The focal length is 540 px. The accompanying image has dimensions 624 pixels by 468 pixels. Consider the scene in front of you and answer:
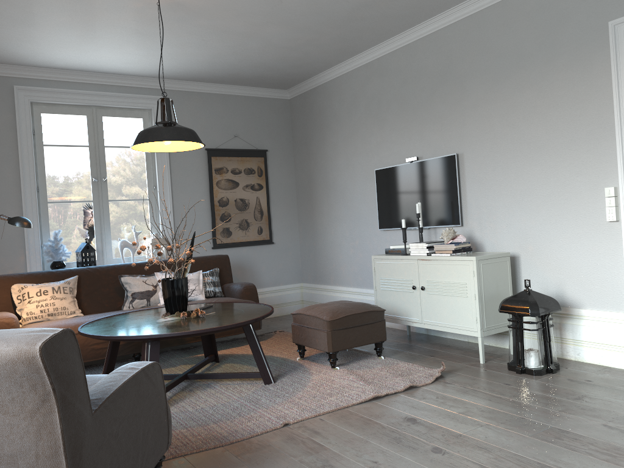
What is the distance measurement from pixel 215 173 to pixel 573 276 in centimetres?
387

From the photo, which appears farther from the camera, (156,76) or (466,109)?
(156,76)

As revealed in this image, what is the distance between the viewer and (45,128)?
5267 millimetres

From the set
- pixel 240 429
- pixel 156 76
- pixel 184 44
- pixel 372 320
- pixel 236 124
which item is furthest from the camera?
pixel 236 124

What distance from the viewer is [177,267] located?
12.2 feet

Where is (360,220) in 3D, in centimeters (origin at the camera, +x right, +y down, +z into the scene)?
(51, -11, 569)

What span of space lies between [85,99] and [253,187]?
2015 millimetres

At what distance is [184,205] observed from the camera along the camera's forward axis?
5.95 m

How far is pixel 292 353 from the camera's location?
446 centimetres

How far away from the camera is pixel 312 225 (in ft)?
21.2

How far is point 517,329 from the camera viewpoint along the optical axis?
352 cm

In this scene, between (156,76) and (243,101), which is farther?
(243,101)

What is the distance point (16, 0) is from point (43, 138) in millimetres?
1775

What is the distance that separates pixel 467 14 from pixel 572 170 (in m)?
1.56

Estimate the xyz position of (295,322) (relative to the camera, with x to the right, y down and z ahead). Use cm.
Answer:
(-13, 71, 418)

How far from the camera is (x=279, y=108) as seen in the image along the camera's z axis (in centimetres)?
665

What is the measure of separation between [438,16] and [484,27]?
46 centimetres

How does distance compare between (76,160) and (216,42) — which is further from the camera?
(76,160)

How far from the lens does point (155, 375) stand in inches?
85.6

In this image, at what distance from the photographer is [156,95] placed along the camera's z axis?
19.1 feet

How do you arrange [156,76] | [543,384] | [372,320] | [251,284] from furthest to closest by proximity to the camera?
[156,76] > [251,284] > [372,320] > [543,384]

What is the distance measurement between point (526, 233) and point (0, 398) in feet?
11.6

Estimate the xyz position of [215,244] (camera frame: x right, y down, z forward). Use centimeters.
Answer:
(-109, 16, 610)
